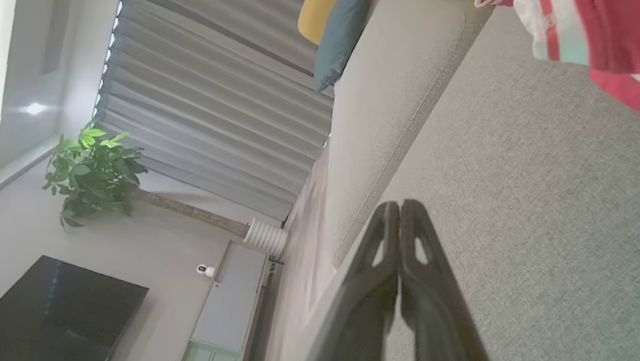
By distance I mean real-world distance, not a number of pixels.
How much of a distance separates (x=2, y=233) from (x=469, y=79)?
12.049 ft

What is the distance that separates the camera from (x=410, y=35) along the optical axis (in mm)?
782

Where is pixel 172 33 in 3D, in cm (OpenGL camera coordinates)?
(-128.0, 129.6, -382.6)

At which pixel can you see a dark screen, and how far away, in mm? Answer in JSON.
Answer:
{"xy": [29, 337], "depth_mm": 2557}

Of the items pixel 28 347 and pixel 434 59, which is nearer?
pixel 434 59

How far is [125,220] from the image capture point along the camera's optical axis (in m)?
3.716

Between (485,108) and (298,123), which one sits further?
(298,123)

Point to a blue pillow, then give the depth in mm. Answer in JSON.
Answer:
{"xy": [344, 30], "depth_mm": 1682}

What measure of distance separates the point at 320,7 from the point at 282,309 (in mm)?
2058

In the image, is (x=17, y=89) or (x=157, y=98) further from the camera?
(x=157, y=98)

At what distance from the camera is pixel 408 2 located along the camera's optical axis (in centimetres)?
97.8

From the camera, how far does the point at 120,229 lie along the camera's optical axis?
3.613 metres

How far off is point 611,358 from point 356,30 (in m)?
1.687

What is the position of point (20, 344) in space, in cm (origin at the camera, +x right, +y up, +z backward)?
(-165.9, -91.7, -251.2)

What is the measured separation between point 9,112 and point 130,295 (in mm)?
1759

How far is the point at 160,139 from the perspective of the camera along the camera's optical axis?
14.184 ft

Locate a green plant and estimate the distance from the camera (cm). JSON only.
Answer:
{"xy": [92, 169], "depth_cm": 347.2}

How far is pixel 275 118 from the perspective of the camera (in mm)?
4131

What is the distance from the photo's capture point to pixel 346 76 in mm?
1497

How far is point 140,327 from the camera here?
9.741ft
